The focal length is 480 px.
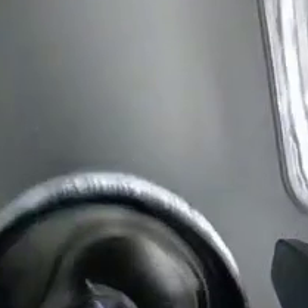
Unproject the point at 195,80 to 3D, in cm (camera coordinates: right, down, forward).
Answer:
(1.9, -3.6, 24.5)

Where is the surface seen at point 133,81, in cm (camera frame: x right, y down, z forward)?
(-1.1, -3.6, 24.2)

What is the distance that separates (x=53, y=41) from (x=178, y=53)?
0.208 ft

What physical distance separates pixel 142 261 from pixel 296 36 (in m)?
0.19

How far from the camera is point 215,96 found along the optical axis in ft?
0.81

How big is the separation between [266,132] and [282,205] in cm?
3.7

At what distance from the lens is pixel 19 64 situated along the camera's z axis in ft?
0.78

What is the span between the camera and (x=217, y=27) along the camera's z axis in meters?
0.25

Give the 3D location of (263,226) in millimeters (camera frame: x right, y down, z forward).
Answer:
(52, 36, 246)

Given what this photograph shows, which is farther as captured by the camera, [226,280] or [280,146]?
[280,146]

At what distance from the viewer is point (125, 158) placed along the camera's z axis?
0.790 ft

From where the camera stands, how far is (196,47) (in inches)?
9.66

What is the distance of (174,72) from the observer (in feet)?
0.80

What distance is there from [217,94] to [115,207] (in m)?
0.17

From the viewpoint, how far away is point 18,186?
9.30 inches

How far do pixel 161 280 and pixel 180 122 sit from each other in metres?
0.16

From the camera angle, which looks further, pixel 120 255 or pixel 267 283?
pixel 267 283

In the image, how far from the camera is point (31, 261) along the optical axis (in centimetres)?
8.6

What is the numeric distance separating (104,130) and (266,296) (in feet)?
0.38

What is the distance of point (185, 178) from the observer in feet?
0.80
